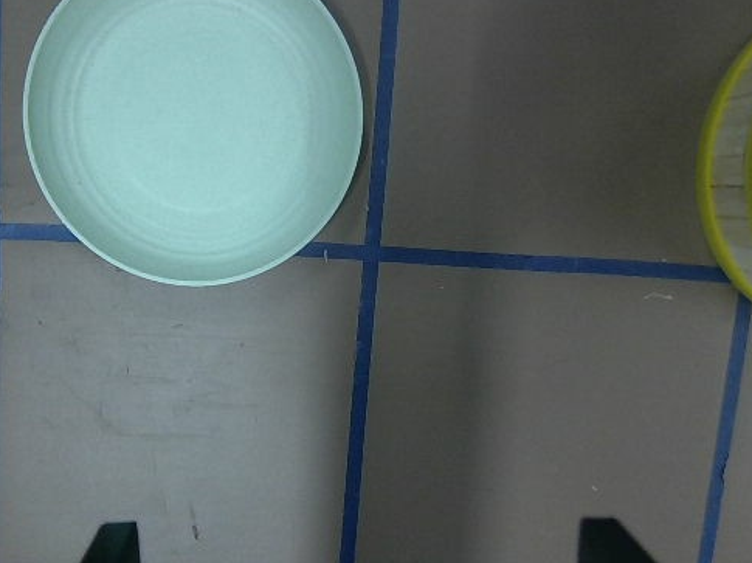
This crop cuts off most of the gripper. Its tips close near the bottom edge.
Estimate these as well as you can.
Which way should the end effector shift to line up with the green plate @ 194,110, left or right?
Pretty sure it's left.

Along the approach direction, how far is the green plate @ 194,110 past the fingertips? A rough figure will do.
30 centimeters more.

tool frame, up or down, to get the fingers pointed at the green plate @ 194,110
Move the gripper up.

